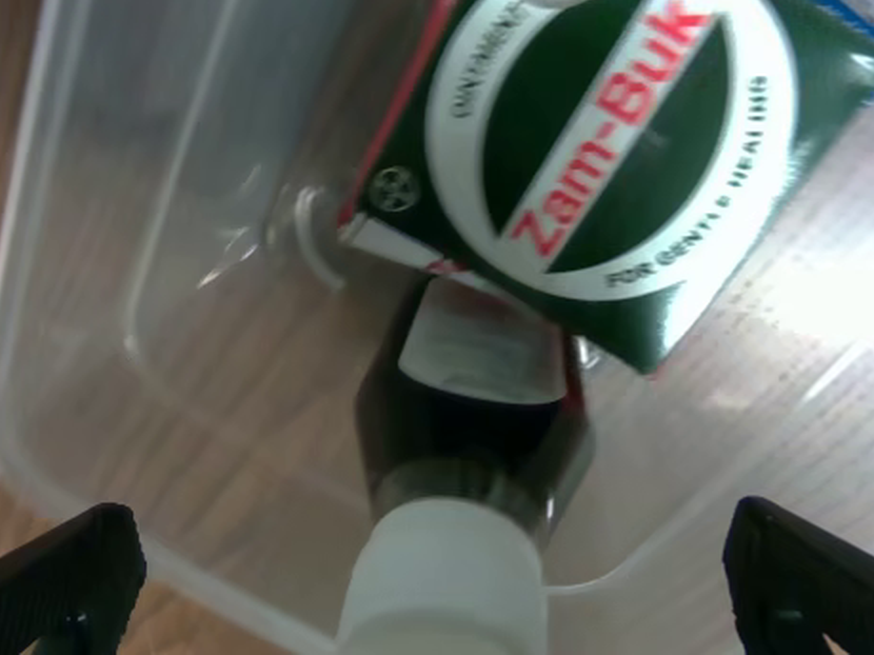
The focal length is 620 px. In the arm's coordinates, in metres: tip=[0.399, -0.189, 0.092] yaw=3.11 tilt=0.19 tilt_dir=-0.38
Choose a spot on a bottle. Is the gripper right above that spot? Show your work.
Bottle: pixel (475, 433)
Spot straight below the gripper: (412, 531)
Gap right in the picture ≈ 0.007 m
Gap up in the picture ≈ 0.005 m
Picture right, in the arm's axes = (cos(yaw), sin(yaw)) = (cos(3.11), sin(3.11)) = (-1.000, 0.032)
Picture up, in the arm's axes = (-sin(yaw), cos(yaw)) = (-0.032, -1.000)
Move = gap right × picture right + gap up × picture up = 0.007 × (-1.000, 0.032) + 0.005 × (-0.032, -1.000) = (-0.007, -0.005) m
Goal = tip + move = (0.399, -0.189) + (-0.007, -0.005) = (0.392, -0.194) m
Length of the move = √((-0.007)² + (-0.005)²) = 0.009 m
Lined up (within 0.02 m)? 0.009 < 0.02, so yes
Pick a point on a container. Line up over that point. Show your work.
Container: pixel (187, 324)
Spot straight below the gripper: (412, 531)
Gap right in the picture ≈ -0.096 m
Gap up in the picture ≈ -0.016 m, ignoring height (the point only appears above the landing spot because of the viewpoint)
Picture right, in the arm's axes = (cos(yaw), sin(yaw)) = (cos(3.11), sin(3.11)) = (-1.000, 0.032)
Picture up, in the arm's axes = (-sin(yaw), cos(yaw)) = (-0.032, -1.000)
Move = gap right × picture right + gap up × picture up = -0.096 × (-1.000, 0.032) + (-0.016) × (-0.032, -1.000) = (0.097, 0.013) m
Goal = tip + move = (0.399, -0.189) + (0.097, 0.013) = (0.496, -0.176) m
Length of the move = √(0.097² + 0.013²) = 0.098 m
Lined up to begin with (within 0.02 m)? 0.098 ≥ 0.02, so no
